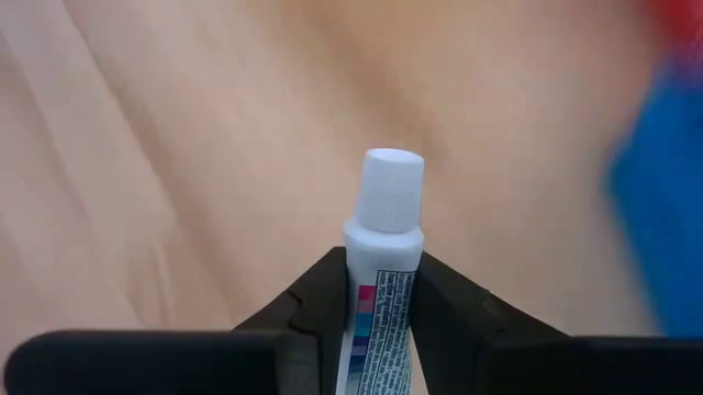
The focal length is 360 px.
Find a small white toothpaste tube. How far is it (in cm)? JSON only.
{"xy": [385, 239], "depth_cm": 8.5}
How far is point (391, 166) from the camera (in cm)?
8.4
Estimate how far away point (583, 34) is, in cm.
18.0
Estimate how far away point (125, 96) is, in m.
0.210
